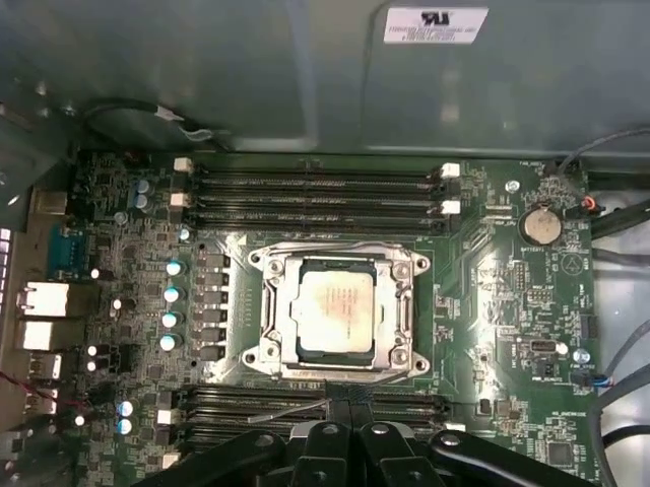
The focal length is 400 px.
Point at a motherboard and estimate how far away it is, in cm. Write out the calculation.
Location: (260, 281)
Edge pixels: (88, 319), (592, 315)
Span in pixels = sqrt((592 - 88)**2 + (319 - 315)**2) = 504 px
Physical span ~ 28.4 cm
Depth = focal length * physical span / span in pixels = 400 * 28.4 / 504 = 22.5 cm
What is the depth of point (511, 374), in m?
0.219
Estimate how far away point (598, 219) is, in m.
0.237
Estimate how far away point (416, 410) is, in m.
0.215
